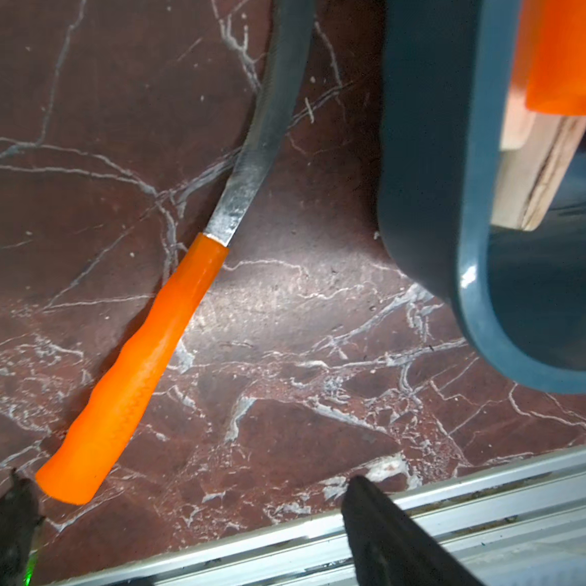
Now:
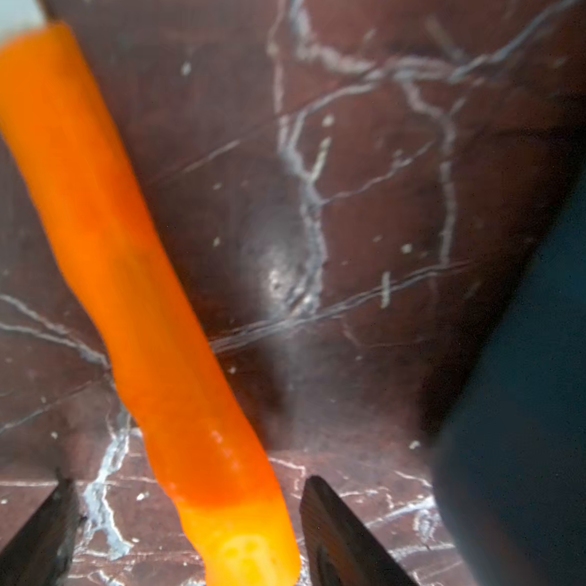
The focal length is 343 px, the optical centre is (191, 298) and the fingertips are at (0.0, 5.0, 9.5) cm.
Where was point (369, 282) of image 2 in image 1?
[298, 107]
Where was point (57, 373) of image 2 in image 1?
[129, 205]
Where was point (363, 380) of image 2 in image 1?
[318, 181]
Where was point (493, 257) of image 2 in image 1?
[370, 74]
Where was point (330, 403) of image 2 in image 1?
[300, 205]
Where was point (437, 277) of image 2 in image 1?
[339, 95]
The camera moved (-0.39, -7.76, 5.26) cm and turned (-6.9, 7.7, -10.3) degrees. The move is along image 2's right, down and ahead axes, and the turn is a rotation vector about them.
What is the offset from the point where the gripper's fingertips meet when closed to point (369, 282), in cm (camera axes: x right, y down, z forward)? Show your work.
In image 1: (298, 107)
Lens distortion: small, but non-square pixels can throw off triangulation
Depth by eye ≈ 8.1 cm
Right of the camera = (x − centre x) × depth / focal length = (369 − 191) × 8.1 / 343 = 4.2 cm
Down from the camera = (y − centre y) × depth / focal length = (282 − 298) × 8.1 / 343 = -0.4 cm
From the fingertips = (right, down, depth) − fingertips = (4.2, -0.4, 8.1) − (0.0, 5.0, 9.5) = (4.2, -5.4, -1.4) cm
Between the fingers? no
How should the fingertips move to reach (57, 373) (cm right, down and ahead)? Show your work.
In image 1: (129, 205)
Lens distortion: small
Without the rotation = (129, 205) rotated by (6.9, -7.7, 10.3) degrees = (99, 140)
Disparity in y = 140 − 373 = -233 px
Pixels from centre = 140 − 298 = -158 px
Depth = (focal length × move down − pixels from centre × move ahead) / disparity = (343 × (-7.76) − (-158) × 5.26) / (-233) = (-2661.68 − (-831.08)) / (-233) = -1830.6 / (-233) = 7.9 cm
Right of the camera = (x − centre x) × depth / focal length = (57 − 191) × 7.9 / 343 = -3.1 cm
Down from the camera = (y − centre y) × depth / focal length = (373 − 298) × 7.9 / 343 = 1.7 cm
From the fingertips = (right, down, depth) − fingertips = (-3.1, 1.7, 7.9) − (0.0, 5.0, 9.5) = (-3.1, -3.3, -1.6) cm
Between the fingers? no
